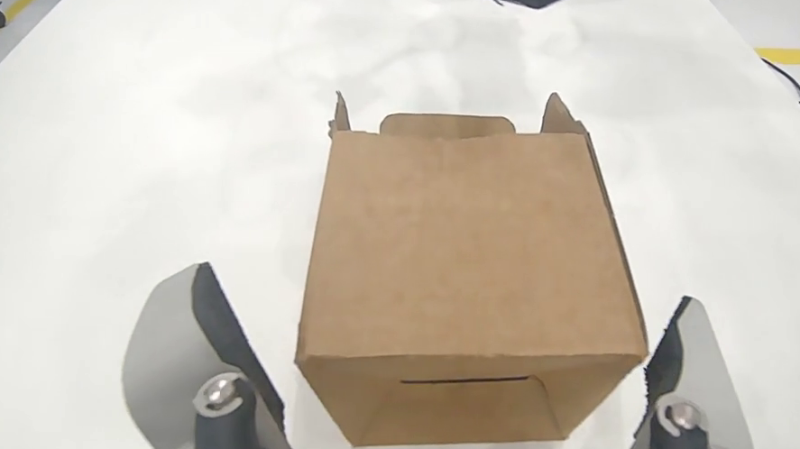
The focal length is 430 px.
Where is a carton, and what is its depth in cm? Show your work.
Location: (463, 256)
Endpoints: (306, 282), (629, 266)
Size in the image = √((629 − 306)² + (282 − 266)²) = 323 px
Actual size ≈ 7.9 cm
Depth = focal length × actual size / size in the image = 430 × 7.9 / 323 = 10.5 cm
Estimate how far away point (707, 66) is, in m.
0.318
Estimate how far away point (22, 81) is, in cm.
28.9
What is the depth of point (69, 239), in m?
0.211
